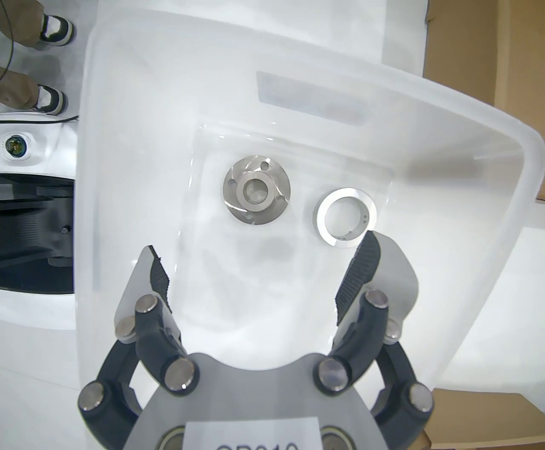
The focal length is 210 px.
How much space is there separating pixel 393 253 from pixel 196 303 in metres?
0.187

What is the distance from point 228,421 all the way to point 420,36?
0.894 feet

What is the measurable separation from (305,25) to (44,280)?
2.543ft

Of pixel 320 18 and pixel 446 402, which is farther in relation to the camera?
pixel 446 402

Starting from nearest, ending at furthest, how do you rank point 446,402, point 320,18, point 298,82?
point 298,82 → point 320,18 → point 446,402

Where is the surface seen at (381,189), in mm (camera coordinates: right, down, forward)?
(103, -32, 177)

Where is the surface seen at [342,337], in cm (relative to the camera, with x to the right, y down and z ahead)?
(2.6, 3.7, 6.8)

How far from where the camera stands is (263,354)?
218 millimetres

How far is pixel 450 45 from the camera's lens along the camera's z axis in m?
0.119

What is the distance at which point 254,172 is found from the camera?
16.2cm

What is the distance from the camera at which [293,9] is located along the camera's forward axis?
0.497ft

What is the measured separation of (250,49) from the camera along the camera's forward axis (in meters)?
0.072

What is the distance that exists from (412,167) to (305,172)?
0.297 ft

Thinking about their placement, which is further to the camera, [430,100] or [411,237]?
[411,237]

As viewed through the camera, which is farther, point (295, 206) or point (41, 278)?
point (41, 278)

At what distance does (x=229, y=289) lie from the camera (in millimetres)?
203

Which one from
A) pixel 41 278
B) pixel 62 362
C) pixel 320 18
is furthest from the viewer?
pixel 62 362

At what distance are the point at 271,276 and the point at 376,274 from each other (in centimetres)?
13.1

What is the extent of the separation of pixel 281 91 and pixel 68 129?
58.4cm

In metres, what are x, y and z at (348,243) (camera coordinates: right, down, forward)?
(0.074, 0.016, 0.181)

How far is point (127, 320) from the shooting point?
76mm

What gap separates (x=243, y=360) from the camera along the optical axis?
0.221 m

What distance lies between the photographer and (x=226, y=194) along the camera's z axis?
174mm
